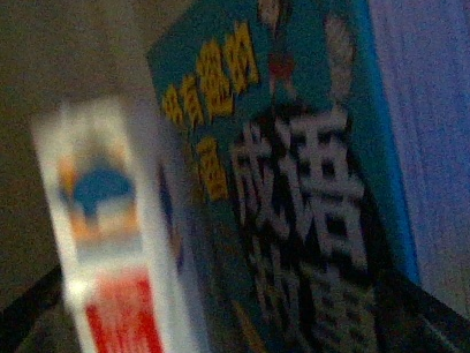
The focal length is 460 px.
<question>Is the teal cover at 298,216 positioned to the left or right of the gripper in this frame?</question>
<answer>Right.</answer>
<question>would 20 mm of forward travel leave the gripper short of the teal cover at 298,216
Write 1 for yes and 0 for no.</question>
<answer>1</answer>
